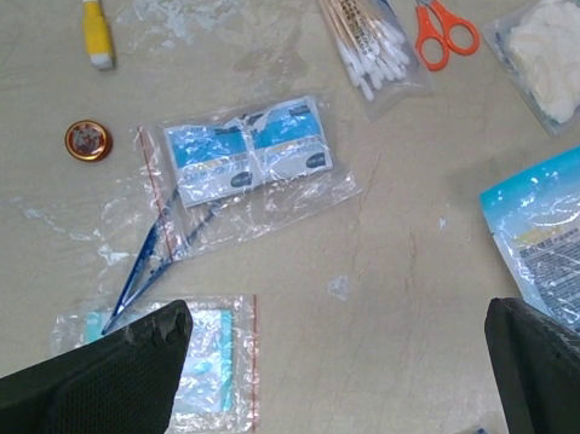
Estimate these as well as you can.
the spot at pixel (115, 392) further from lens than the spot at pixel (200, 70)
(Y/N) -> N
Tell me the distance from the viewpoint to the spot at pixel (437, 339). Measure in m. Tell me briefly. -> The spot at pixel (437, 339) sits about 0.351 m away.
Please determine how far apart the spot at pixel (437, 339) and the spot at pixel (115, 392) are. Measure in m. Tell me briefly. -> 0.281 m
